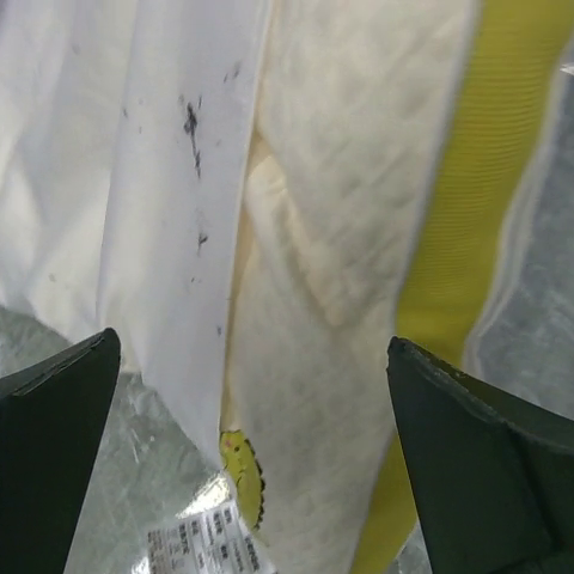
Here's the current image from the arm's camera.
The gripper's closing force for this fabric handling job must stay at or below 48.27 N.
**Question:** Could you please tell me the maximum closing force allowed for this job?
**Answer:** The maximum closing force allowed is 48.27 N.

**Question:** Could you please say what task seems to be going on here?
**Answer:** Handling a fabric item with a gripper

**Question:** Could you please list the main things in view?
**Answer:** White and yellow fabric, a printed label, dark gripper fingers

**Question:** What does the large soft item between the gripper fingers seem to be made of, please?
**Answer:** Fabric

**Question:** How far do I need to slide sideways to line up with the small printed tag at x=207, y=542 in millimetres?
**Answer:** 44 mm to the left

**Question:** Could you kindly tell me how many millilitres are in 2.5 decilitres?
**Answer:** There are 250 millilitres in 2.5 decilitres.

